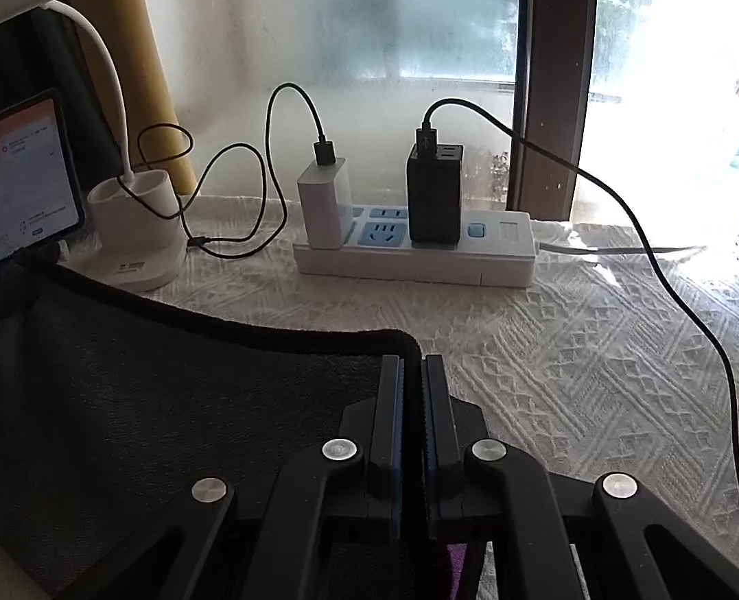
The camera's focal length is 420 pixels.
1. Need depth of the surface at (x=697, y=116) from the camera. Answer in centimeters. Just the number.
34.0
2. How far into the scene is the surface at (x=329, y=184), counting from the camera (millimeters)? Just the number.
289
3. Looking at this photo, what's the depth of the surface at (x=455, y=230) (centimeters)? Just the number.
30.0
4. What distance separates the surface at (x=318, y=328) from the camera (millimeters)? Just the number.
292
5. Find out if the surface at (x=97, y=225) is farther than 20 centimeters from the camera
yes
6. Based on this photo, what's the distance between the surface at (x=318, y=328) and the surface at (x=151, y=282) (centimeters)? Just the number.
16.5
